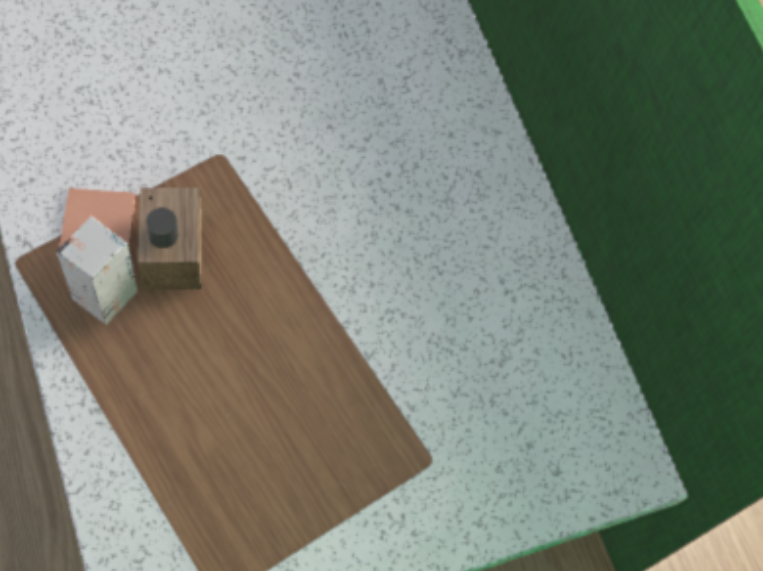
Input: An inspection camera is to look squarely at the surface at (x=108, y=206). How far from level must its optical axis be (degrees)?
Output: About 90°.
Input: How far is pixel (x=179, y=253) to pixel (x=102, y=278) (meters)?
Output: About 0.080 m.
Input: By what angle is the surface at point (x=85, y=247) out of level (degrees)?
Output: About 0°.
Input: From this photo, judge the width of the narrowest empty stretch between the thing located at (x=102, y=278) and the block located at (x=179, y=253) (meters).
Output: About 0.006 m.
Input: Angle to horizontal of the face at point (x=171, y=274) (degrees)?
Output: About 90°.
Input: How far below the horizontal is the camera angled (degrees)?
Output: About 66°.
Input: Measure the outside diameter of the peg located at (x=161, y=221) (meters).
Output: About 0.028 m.
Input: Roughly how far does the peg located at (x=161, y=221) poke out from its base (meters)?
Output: About 0.030 m.
